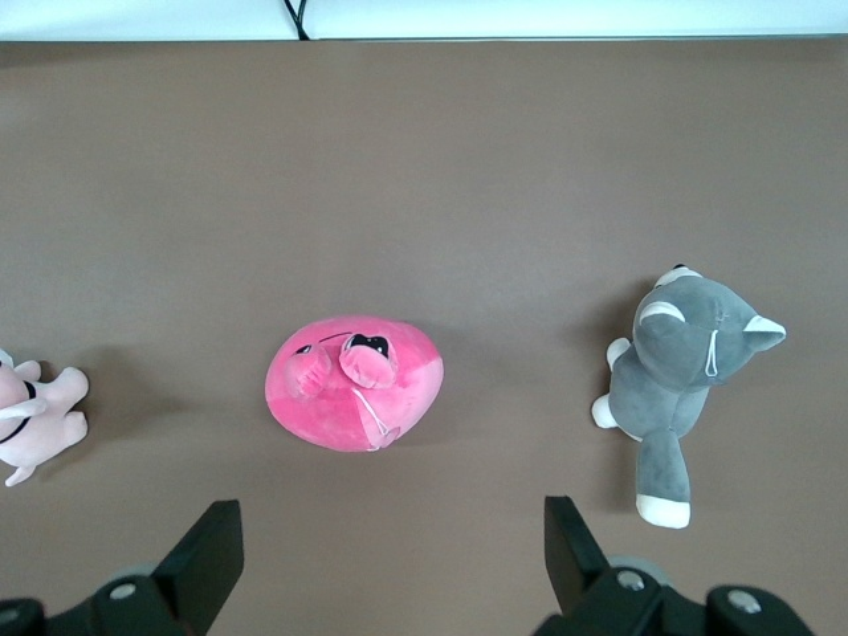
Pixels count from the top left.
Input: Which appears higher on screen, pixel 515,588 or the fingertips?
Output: the fingertips
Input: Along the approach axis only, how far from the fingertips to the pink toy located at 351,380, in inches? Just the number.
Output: 12.3
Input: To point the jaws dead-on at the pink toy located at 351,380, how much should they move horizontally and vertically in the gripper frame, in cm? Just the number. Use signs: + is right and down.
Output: (-5.6, 3.3)
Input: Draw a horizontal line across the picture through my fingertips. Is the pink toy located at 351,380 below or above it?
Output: above
